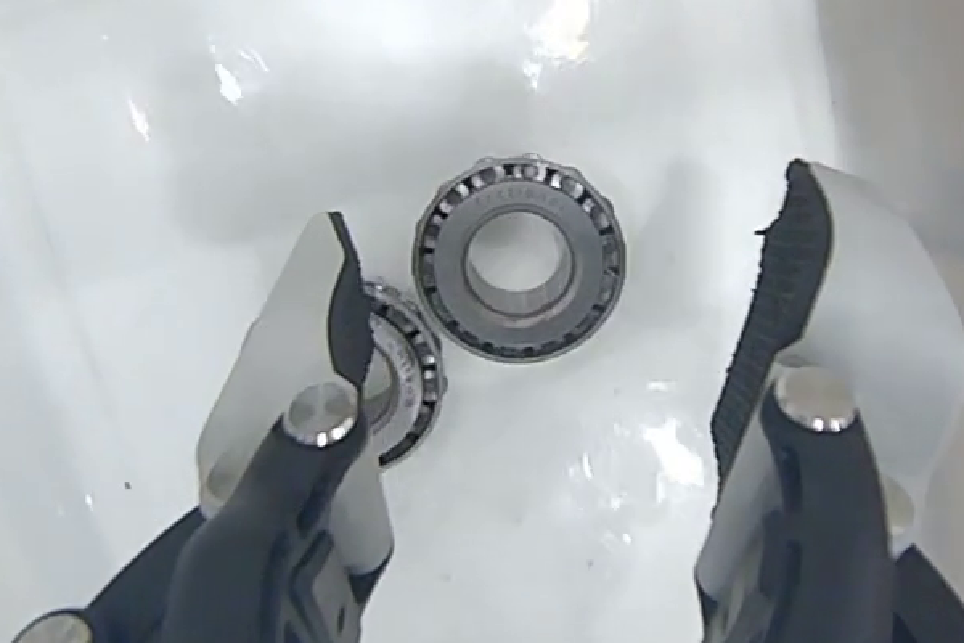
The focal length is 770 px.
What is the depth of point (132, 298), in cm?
15.3
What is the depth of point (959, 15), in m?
0.11
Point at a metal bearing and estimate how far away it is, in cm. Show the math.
Position in the image: (516, 323)
Edge pixels: (413, 258), (624, 258)
Apparent span = 624 - 413 = 211 px
Physical span ≈ 3.8 cm
Depth = focal length * physical span / apparent span = 770 * 3.8 / 211 = 13.9 cm
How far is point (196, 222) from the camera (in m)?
0.15
